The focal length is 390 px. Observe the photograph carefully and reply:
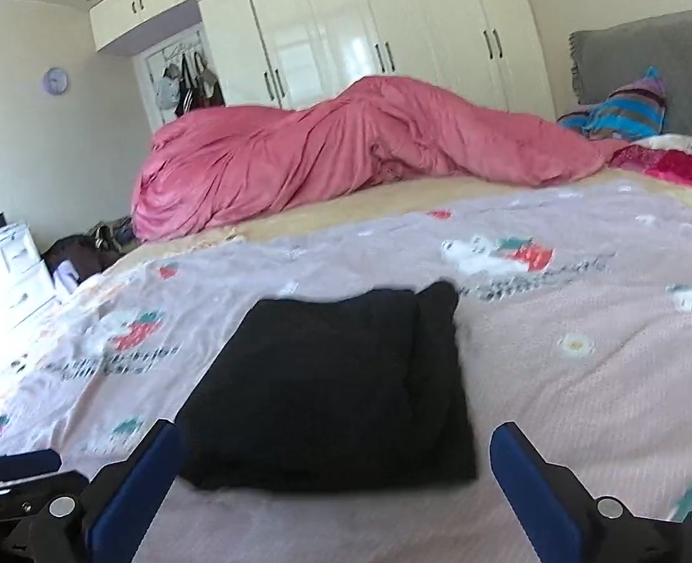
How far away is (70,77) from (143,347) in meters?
2.939

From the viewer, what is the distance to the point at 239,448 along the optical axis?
208 mm

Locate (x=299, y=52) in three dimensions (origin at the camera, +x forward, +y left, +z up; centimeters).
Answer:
(238.0, 31.5, 164.4)

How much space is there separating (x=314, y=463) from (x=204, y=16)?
122.94 inches

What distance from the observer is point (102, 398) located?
383mm

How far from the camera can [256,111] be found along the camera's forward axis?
1.427 m

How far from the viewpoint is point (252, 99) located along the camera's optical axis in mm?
2532

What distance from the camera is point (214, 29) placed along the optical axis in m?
2.292

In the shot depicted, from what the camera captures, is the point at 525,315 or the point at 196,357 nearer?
the point at 525,315

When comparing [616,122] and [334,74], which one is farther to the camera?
[334,74]

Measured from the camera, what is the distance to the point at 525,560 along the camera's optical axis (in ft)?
0.427

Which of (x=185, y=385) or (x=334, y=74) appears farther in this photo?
(x=334, y=74)

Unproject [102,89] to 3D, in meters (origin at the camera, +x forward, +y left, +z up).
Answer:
(2.429, 1.998, 1.664)

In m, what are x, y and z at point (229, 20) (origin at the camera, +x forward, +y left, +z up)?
(2.267, 0.835, 1.956)

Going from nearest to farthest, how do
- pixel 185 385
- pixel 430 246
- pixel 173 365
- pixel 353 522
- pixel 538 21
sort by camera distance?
1. pixel 353 522
2. pixel 185 385
3. pixel 173 365
4. pixel 430 246
5. pixel 538 21

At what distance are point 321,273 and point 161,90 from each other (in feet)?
11.221

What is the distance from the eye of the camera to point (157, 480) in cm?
8.1

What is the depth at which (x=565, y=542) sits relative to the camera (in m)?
0.055

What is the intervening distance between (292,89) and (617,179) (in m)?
2.304

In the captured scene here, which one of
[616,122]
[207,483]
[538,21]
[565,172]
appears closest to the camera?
[207,483]

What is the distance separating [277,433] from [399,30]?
2817mm

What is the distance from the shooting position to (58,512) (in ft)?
0.168

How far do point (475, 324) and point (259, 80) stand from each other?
2709 millimetres
